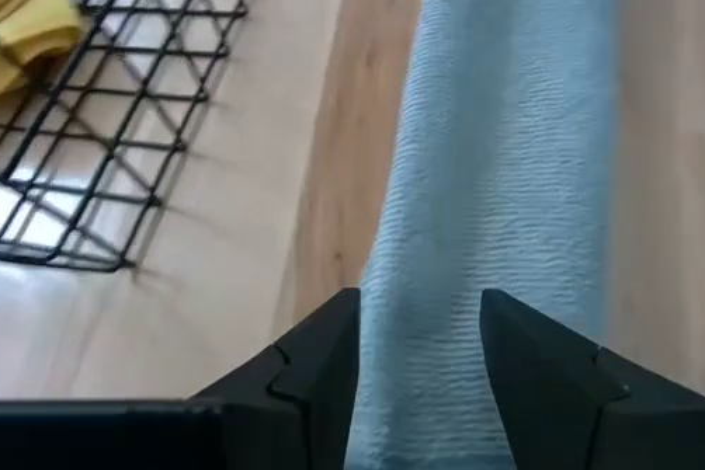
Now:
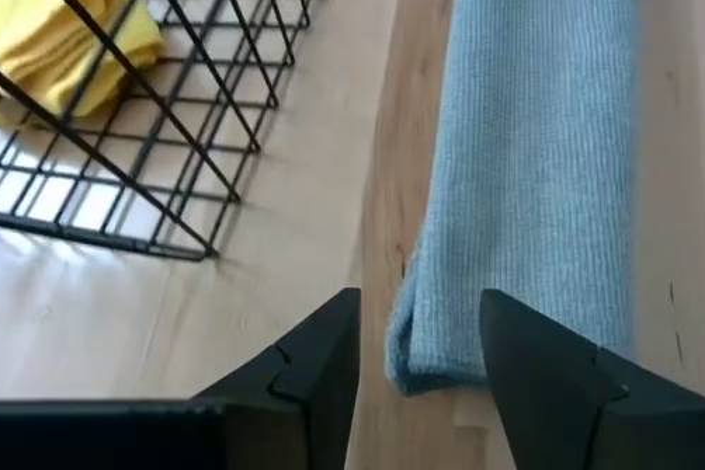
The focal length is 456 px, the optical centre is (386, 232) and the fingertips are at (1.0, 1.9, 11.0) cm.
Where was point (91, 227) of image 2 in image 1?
out of view
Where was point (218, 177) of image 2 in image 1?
[135, 176]
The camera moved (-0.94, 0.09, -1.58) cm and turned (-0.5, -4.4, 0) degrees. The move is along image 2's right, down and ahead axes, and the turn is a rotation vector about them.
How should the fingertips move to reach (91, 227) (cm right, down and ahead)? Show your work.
In image 1: out of view, so can't triangulate
Depth by eye: about 20.7 cm
Right of the camera = (x - centre x) * depth / focal length = (91 - 386) * 20.7 / 456 = -13.4 cm
Down from the camera = (y - centre y) * depth / focal length = (227 - 232) * 20.7 / 456 = -0.2 cm
Offset = (right, down, depth) - fingertips = (-13.4, -0.2, 20.7) - (1.0, 1.9, 11.0) = (-14.4, -2.1, 9.7) cm
Between the fingers? no
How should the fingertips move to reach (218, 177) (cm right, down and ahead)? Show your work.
In image 1: (135, 176)
Lens distortion: small
Without the rotation = (135, 176) rotated by (0.5, 4.4, 0) degrees = (179, 174)
Shift in x = 179 - 218 = -39 px
Pixels from centre = 179 - 386 = -207 px
Depth = (focal length * move right - pixels from centre * move ahead) / shift = (456 * (-0.94) - (-207) * (-1.58)) / (-39) = (-428.64 - 327.06) / (-39) = -755.7 / (-39) = 19.4 cm
Right of the camera = (x - centre x) * depth / focal length = (218 - 386) * 19.4 / 456 = -7.1 cm
Down from the camera = (y - centre y) * depth / focal length = (177 - 232) * 19.4 / 456 = -2.3 cm
Offset = (right, down, depth) - fingertips = (-7.1, -2.3, 19.4) - (1.0, 1.9, 11.0) = (-8.1, -4.2, 8.4) cm
Between the fingers? no
